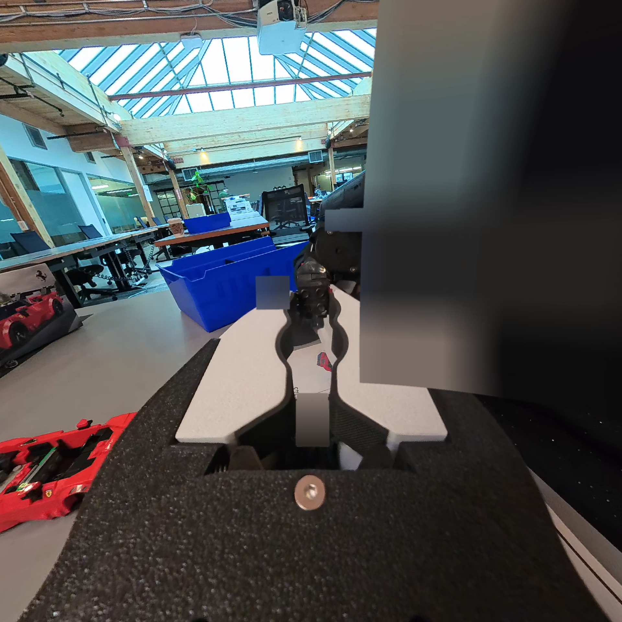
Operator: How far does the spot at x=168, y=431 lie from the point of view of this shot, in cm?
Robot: The camera is 6.5 cm from the spot at x=168, y=431.
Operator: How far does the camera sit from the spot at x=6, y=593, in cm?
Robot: It's about 14.8 cm away.
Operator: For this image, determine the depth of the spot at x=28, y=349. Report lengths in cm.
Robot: The camera is 47.3 cm from the spot at x=28, y=349.
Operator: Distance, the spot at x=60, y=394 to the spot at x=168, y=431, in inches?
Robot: Around 15.7 in.
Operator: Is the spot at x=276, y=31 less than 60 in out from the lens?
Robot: No
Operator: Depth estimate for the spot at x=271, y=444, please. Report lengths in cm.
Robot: About 7.4 cm.
